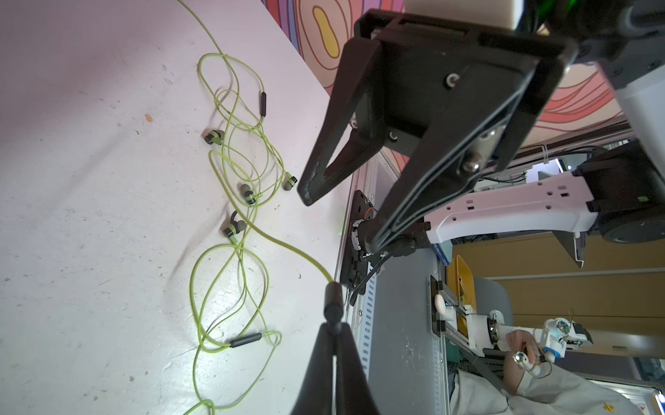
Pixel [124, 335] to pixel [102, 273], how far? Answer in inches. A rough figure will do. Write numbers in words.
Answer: two inches
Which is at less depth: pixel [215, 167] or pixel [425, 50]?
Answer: pixel [425, 50]
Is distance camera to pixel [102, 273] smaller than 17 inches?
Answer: yes
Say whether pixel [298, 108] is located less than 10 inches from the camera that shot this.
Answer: no
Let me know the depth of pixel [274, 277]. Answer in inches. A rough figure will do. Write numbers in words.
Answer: twelve inches
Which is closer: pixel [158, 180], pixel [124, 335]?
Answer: pixel [124, 335]
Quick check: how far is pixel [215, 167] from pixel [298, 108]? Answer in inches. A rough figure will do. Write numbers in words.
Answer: eight inches
